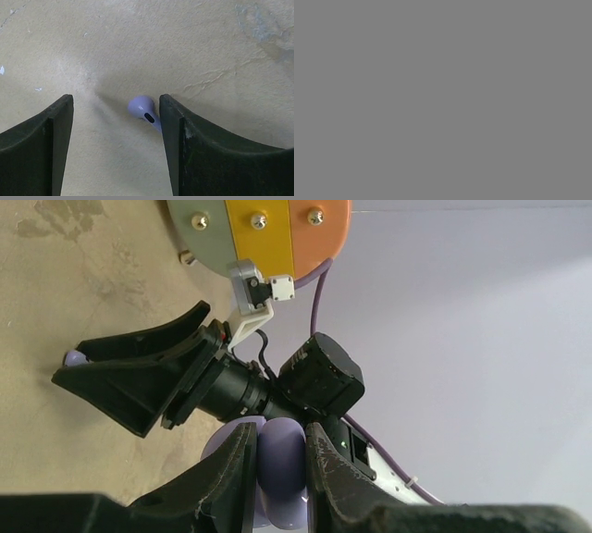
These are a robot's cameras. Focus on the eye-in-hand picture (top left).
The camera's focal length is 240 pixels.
side shift to align with the lavender earbud at 143,108 = right by 2 cm
